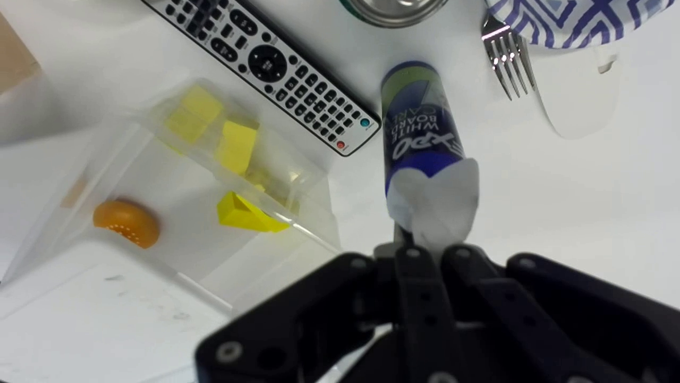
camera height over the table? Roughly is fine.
31 centimetres

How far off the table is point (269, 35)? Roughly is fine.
2 centimetres

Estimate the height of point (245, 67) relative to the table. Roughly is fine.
2 centimetres

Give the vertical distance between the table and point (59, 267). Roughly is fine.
13 centimetres

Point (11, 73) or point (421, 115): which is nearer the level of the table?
point (11, 73)

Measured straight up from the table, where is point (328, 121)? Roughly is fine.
2 centimetres

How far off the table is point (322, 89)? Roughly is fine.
2 centimetres

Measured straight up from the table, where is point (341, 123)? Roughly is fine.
2 centimetres

